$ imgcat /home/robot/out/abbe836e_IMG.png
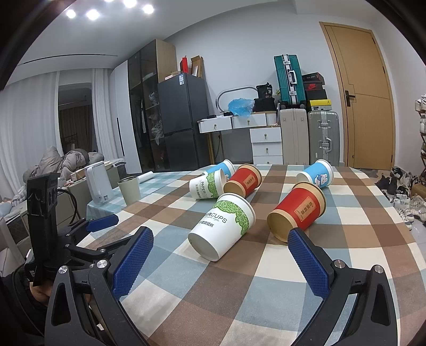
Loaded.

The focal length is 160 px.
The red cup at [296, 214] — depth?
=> approximately 20.6 centimeters
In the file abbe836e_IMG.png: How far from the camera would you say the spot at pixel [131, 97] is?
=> approximately 230.1 centimeters
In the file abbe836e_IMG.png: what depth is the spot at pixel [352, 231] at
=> approximately 20.0 centimeters
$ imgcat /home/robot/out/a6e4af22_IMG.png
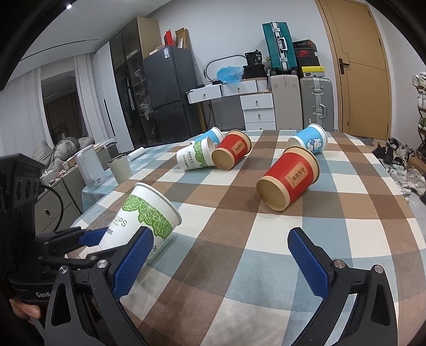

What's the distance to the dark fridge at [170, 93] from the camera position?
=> approximately 177.5 centimeters
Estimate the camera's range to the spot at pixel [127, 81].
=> approximately 194.5 centimeters
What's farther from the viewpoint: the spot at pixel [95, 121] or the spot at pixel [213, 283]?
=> the spot at pixel [95, 121]
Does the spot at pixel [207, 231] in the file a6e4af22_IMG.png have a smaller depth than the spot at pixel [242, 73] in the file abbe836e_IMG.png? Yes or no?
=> yes
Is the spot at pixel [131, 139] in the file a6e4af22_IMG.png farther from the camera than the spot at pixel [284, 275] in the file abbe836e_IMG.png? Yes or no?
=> yes
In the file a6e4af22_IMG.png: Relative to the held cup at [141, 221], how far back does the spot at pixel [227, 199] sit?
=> approximately 12.8 centimeters
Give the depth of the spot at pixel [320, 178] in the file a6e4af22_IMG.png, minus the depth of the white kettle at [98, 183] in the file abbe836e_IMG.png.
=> -44.3 centimeters
